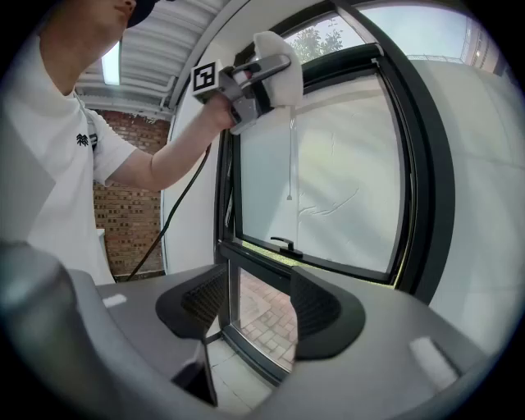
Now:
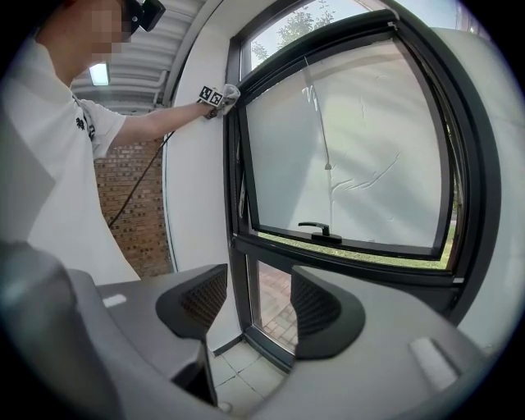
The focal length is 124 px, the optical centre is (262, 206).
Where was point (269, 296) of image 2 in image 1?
[251, 300]
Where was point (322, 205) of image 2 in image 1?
[291, 224]
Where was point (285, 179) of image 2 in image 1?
[264, 198]
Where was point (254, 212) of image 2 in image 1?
[239, 222]
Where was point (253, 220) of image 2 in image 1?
[237, 229]
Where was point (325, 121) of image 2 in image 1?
[300, 154]
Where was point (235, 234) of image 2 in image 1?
[219, 240]
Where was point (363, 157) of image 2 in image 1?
[327, 188]
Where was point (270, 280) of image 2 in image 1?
[254, 285]
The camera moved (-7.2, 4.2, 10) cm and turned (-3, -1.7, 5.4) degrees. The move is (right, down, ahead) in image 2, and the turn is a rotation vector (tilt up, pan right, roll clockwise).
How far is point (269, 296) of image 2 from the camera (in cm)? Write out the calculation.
Same point in image 1: (251, 300)
Lens distortion: too large to triangulate
Depth by eye ≈ 125.7 cm
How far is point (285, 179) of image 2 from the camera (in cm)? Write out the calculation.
Same point in image 1: (264, 198)
Lens distortion: small
Corrected for the turn = (264, 198) rotated by (3, 1.7, -5.4) degrees = (267, 191)
Parallax in x = 267 - 285 = -18 px
Pixels from centre = 267 - 262 = 5 px
Depth = (focal length × move right - pixels from centre × move ahead) / parallax = (124 × (-7.2) - 5 × 10) / (-18) = (-892.8 - 50) / (-18) = -942.8 / (-18) = 52.4 cm
